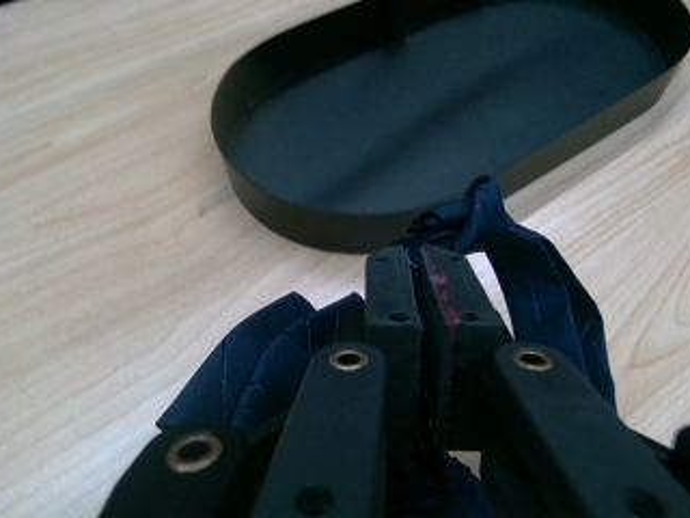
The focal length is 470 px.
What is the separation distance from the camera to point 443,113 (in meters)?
0.269

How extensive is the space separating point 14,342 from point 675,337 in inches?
10.96

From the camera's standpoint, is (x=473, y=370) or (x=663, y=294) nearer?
(x=473, y=370)

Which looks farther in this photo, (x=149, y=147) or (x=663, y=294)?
(x=149, y=147)

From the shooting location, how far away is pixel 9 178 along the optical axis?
25.9cm

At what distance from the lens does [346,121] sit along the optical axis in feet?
0.877

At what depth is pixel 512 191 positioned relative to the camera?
231 mm

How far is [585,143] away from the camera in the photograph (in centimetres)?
24.0

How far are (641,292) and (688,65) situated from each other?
0.187 metres

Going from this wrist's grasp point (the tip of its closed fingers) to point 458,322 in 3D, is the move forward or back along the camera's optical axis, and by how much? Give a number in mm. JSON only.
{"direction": "back", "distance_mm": 35}

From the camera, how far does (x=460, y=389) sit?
0.080 meters

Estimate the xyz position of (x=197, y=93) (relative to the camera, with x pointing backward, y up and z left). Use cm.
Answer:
(-29.3, 10.2, 9.1)

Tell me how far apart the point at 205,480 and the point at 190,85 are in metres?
0.290

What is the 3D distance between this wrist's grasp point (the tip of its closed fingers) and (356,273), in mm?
101

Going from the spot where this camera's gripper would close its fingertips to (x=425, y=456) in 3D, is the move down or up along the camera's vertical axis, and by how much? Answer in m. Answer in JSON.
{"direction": "down", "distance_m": 0.030}

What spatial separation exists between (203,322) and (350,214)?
0.257ft

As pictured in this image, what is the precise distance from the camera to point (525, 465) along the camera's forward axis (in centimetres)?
6.0

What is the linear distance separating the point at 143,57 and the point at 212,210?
0.151 m

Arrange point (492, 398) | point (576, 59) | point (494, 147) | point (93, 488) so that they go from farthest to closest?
point (576, 59), point (494, 147), point (93, 488), point (492, 398)

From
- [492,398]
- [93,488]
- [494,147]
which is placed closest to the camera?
[492,398]

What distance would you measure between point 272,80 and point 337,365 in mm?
244

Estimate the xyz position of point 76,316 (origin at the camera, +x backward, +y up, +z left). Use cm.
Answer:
(-20.9, -2.5, 11.7)

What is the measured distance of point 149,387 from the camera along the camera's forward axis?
0.619 feet

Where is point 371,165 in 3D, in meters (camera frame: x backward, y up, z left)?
(-0.248, 0.050, -0.015)

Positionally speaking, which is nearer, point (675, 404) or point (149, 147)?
point (675, 404)

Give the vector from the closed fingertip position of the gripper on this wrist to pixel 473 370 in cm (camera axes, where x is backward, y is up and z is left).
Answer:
(3.4, -1.1, -0.7)

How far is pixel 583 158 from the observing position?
0.808 feet
